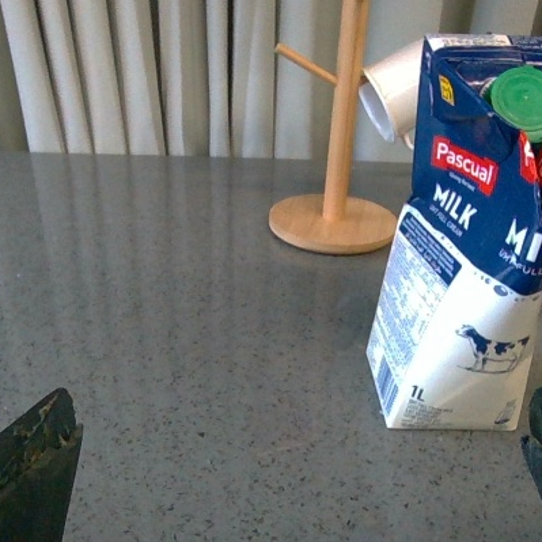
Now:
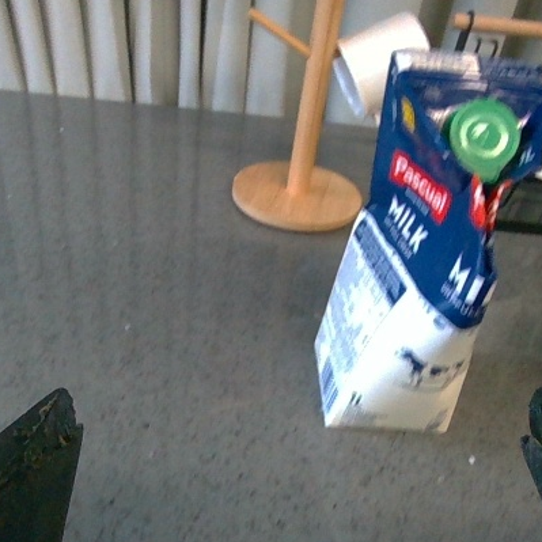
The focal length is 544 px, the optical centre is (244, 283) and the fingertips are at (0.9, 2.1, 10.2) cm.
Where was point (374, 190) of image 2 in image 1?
[415, 183]
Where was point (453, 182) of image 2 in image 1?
[499, 148]
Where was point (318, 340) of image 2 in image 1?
[370, 346]
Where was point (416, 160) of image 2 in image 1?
[457, 142]
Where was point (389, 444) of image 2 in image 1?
[456, 444]
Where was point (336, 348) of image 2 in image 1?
[391, 344]
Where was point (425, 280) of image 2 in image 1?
[480, 253]
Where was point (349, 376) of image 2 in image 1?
[408, 369]
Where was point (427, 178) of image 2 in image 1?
[470, 158]
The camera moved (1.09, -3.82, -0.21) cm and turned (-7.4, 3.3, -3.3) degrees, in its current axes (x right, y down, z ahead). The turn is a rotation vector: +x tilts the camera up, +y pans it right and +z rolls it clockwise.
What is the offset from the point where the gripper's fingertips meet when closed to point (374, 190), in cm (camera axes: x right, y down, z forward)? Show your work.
Match in image 1: (415, 183)
Lens distortion: small
Corrected for the turn = (415, 183) rotated by (7.4, -3.3, 3.3) degrees = (393, 120)
Parallax in y = 120 - 190 = -70 px
Pixels from centre = 120 - 283 = -163 px
Depth = (focal length × move down - pixels from centre × move ahead) / parallax = (544 × (-3.82) - (-163) × (-0.21)) / (-70) = (-2078.08 - 34.23) / (-70) = -2112.31 / (-70) = 30.2 cm
Right of the camera = (x - centre x) × depth / focal length = (374 - 244) × 30.2 / 544 = 7.2 cm
Down from the camera = (y - centre y) × depth / focal length = (190 - 283) × 30.2 / 544 = -5.2 cm
From the fingertips = (right, down, depth) - fingertips = (7.2, -5.2, 30.2) - (0.9, 2.1, 10.2) = (6.3, -7.3, 20.0) cm
Between the fingers? no
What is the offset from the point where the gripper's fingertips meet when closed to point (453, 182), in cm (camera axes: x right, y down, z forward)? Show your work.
Match in image 1: (499, 148)
Lens distortion: small
Corrected for the turn = (499, 148) rotated by (7.4, -3.3, 3.3) degrees = (480, 90)
Parallax in y = 90 - 182 = -92 px
Pixels from centre = 90 - 283 = -193 px
Depth = (focal length × move down - pixels from centre × move ahead) / parallax = (544 × (-3.82) - (-193) × (-0.21)) / (-92) = (-2078.08 - 40.53) / (-92) = -2118.61 / (-92) = 23.0 cm
Right of the camera = (x - centre x) × depth / focal length = (453 - 244) × 23.0 / 544 = 8.8 cm
Down from the camera = (y - centre y) × depth / focal length = (182 - 283) × 23.0 / 544 = -4.3 cm
From the fingertips = (right, down, depth) - fingertips = (8.8, -4.3, 23.0) - (0.9, 2.1, 10.2) = (7.9, -6.4, 12.8) cm
Between the fingers? no
